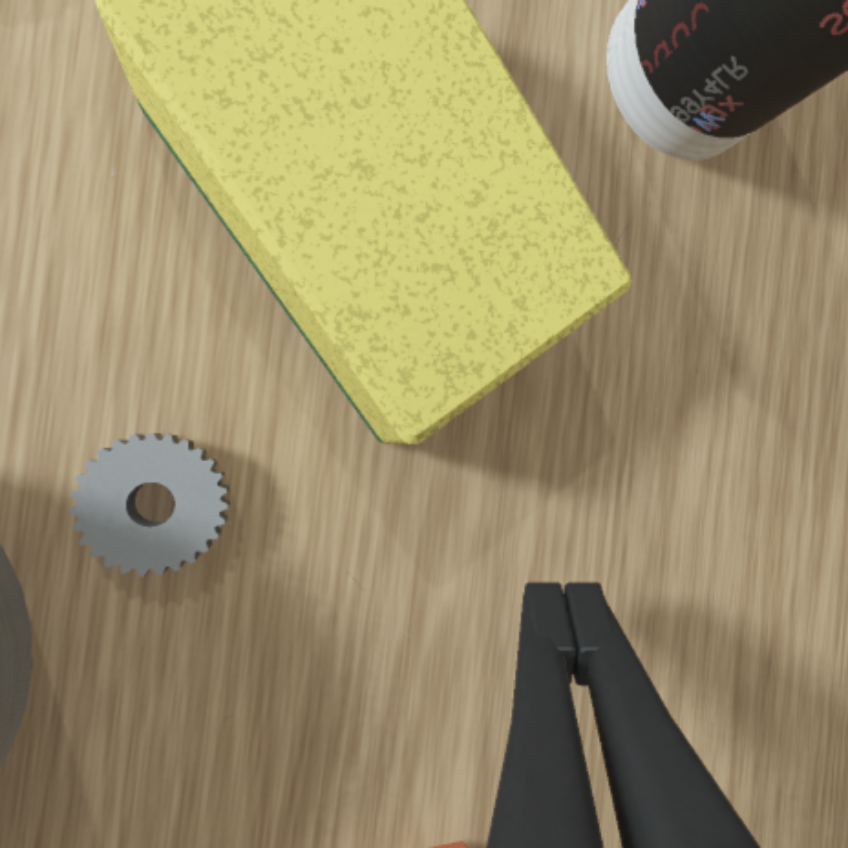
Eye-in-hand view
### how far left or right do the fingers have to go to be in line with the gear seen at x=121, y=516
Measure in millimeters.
left by 102 millimeters

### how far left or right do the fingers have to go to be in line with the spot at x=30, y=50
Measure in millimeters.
left by 125 millimeters

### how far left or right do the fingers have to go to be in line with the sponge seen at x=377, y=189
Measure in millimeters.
left by 42 millimeters

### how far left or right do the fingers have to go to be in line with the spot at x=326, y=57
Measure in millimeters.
left by 52 millimeters

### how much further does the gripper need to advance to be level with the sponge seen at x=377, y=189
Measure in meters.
0.022 meters

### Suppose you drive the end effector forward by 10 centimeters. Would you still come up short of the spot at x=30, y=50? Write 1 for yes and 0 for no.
0

